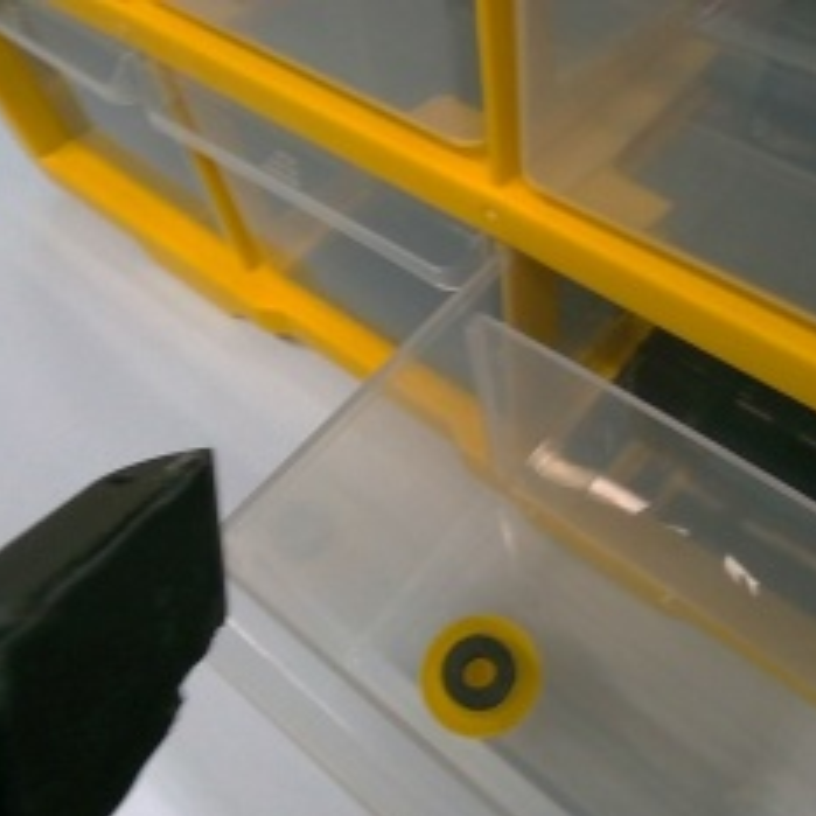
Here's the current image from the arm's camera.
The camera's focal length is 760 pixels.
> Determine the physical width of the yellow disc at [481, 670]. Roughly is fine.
About 3 centimeters
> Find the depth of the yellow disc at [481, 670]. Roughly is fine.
About 18 centimeters
